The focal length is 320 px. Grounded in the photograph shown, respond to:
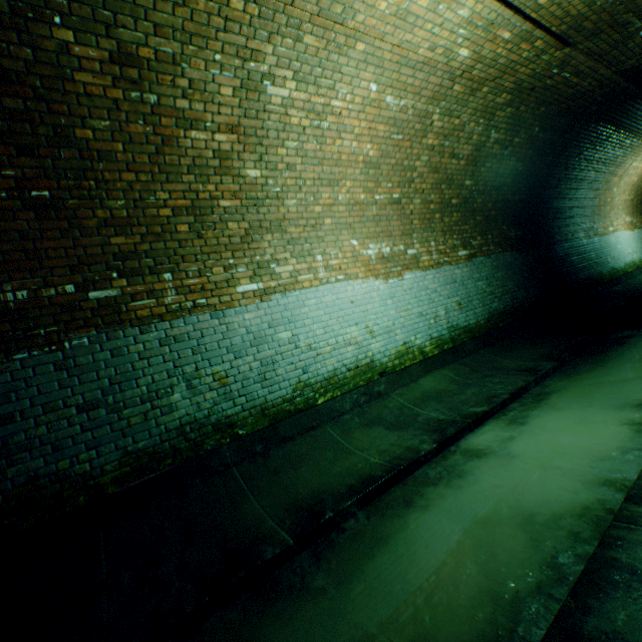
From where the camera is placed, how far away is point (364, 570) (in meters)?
2.16

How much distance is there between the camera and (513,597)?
1.67m

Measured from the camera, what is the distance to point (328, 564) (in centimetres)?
232

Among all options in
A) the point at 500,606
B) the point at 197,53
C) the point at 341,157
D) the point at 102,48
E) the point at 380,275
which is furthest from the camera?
the point at 380,275

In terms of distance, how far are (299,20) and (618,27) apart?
16.1 feet

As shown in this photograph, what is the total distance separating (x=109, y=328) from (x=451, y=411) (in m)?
4.25

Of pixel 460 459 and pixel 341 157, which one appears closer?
pixel 460 459

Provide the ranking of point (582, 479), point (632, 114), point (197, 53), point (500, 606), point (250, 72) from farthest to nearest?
point (632, 114), point (250, 72), point (197, 53), point (582, 479), point (500, 606)

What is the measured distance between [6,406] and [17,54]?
2.98m

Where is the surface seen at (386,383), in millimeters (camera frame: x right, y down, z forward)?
(1043, 995, 5094)

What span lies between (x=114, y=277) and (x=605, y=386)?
5.97m

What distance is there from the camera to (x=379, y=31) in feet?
12.0

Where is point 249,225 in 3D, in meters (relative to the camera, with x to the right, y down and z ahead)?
(-0.97, -1.30, 4.35)

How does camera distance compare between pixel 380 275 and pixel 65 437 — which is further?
pixel 380 275

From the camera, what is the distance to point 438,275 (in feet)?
21.2

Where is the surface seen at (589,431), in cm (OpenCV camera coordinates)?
(257, 106, 307)

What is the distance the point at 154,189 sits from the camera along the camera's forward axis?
11.9 feet

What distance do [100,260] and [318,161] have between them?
3.13m

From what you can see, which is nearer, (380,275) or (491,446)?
(491,446)

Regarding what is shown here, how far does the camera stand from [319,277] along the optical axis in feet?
16.1

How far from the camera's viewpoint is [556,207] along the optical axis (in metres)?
9.79

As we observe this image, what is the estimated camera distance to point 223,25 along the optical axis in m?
3.12

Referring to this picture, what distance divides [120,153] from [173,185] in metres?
0.55
